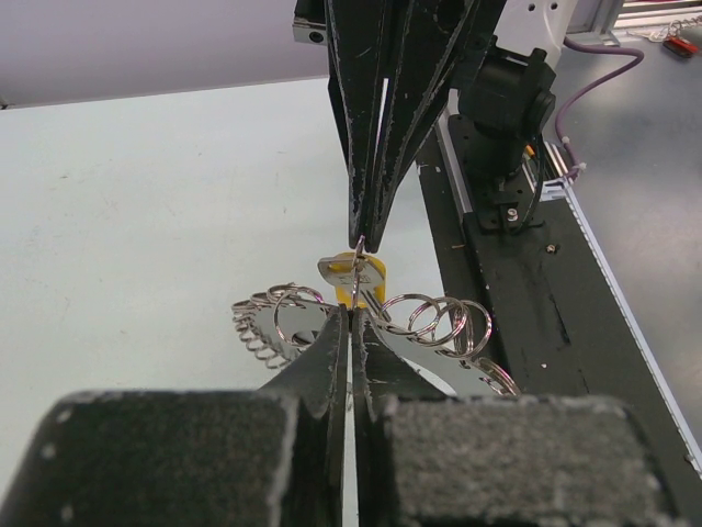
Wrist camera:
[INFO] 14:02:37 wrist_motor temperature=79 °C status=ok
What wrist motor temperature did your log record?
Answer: 79 °C
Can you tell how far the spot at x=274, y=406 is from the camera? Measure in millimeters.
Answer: About 35 mm
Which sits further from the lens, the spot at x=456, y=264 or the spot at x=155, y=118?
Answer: The spot at x=155, y=118
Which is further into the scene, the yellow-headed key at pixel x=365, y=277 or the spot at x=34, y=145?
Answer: The spot at x=34, y=145
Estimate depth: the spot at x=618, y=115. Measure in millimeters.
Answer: About 570 mm
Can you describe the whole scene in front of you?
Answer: Two dark grippers, one reaching down from above and one in the foreground, meet at a small metal ring with keys, one of them with a yellow head. Many metal rings are spread around them over a white work surface. A dark rail with black robot hardware runs along the right, with a purple cable and a grey floor beyond it.
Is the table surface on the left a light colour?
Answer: Yes, it's whitish.
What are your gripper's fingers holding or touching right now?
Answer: A metal key ring
